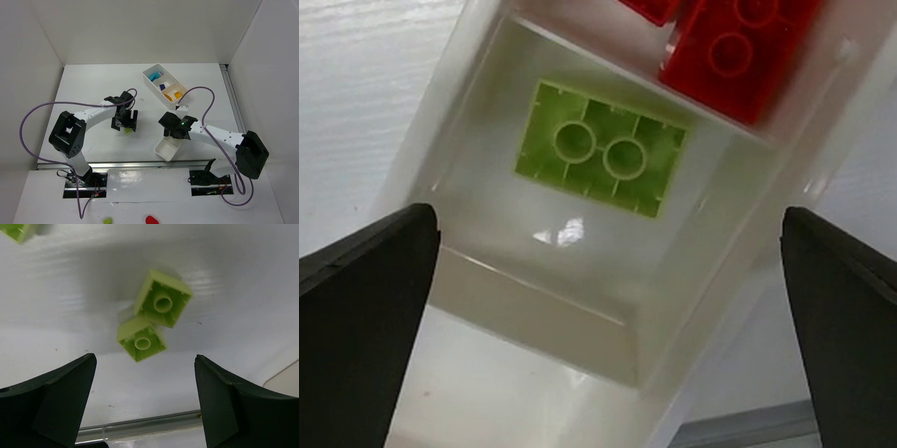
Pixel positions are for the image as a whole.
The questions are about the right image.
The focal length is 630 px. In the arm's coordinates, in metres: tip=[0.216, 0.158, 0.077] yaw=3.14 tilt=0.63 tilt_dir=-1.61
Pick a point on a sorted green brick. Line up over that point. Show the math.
Sorted green brick: at (603, 148)
Spot straight below the gripper: (610, 169)
Gap right in the image ~ -0.002 m
Gap up in the image ~ 0.006 m
Image right, in the arm's axes = (cos(yaw), sin(yaw)) = (cos(3.14), sin(3.14)) = (-1.000, 0.002)
Image up, in the arm's axes = (-sin(yaw), cos(yaw)) = (-0.002, -1.000)
Move = gap right * image right + gap up * image up = -0.002 * (-1.000, 0.002) + 0.006 * (-0.002, -1.000) = (0.002, -0.006) m
Goal = tip + move = (0.216, 0.158) + (0.002, -0.006) = (0.218, 0.152) m
Distance to move = sqrt(0.002**2 + (-0.006)**2) = 0.006 m
Lined up before moving (within 0.02 m)? 0.006 < 0.02, so yes
